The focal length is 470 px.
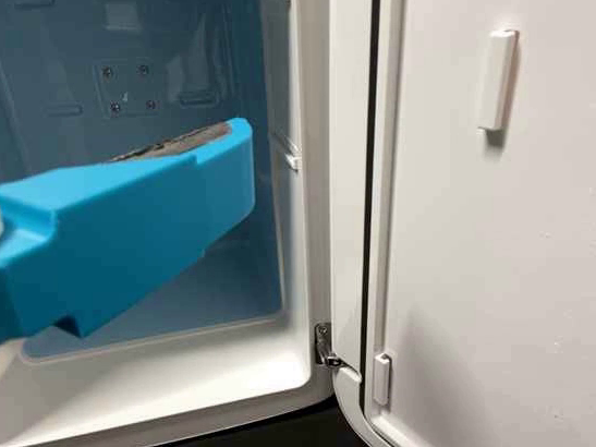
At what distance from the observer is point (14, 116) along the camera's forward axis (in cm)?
38.9

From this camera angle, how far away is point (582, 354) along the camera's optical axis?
0.183m

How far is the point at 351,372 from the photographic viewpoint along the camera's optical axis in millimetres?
301

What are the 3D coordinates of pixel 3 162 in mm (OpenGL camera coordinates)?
(-233, 48, -371)

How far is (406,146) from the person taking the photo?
21.6 centimetres

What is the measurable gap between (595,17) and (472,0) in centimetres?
4.2

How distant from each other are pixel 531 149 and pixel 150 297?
342 millimetres

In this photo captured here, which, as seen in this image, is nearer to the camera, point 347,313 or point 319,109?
point 319,109

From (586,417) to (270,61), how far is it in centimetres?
23.9

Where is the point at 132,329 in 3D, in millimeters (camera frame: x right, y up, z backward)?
(-136, -87, -386)

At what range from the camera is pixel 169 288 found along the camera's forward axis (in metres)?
0.435

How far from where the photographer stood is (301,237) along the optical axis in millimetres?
291

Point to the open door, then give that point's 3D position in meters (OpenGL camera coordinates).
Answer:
(502,234), at (0.081, -0.005, -0.193)

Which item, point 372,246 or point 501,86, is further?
point 372,246

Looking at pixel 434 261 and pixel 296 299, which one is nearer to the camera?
pixel 434 261

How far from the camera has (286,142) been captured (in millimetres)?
288

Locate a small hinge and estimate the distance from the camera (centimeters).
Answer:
[328, 347], 31.3 centimeters

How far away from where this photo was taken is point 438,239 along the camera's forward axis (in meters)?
0.219

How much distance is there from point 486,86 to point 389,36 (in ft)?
0.152
